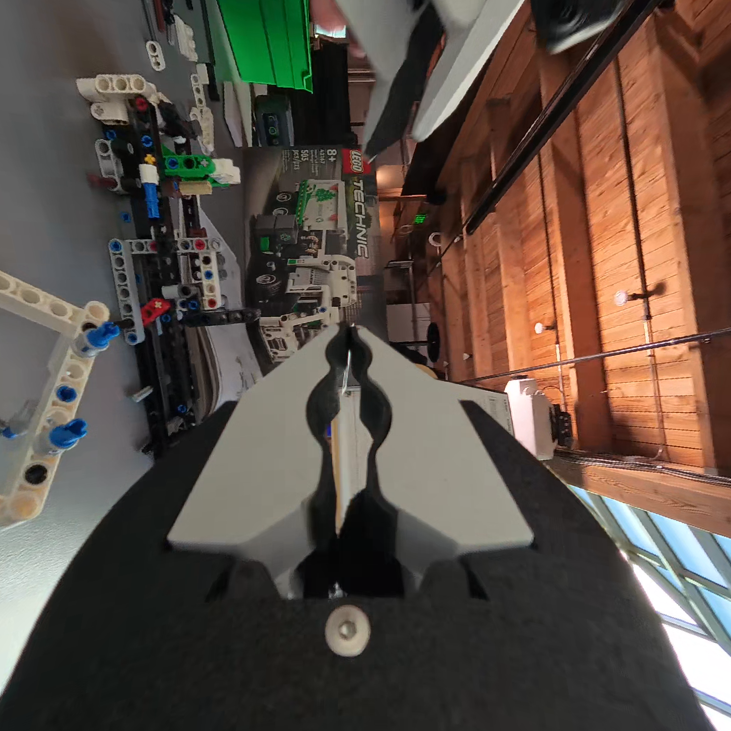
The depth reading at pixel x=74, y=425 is 0.096 m.
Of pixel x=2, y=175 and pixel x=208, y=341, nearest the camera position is pixel x=2, y=175.
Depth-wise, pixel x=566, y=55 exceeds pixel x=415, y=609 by 3.923 m.
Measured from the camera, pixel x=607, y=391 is 3.680 m away.
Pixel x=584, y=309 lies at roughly 3.758 m from the camera.
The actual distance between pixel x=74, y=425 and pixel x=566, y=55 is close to 5.440 m.
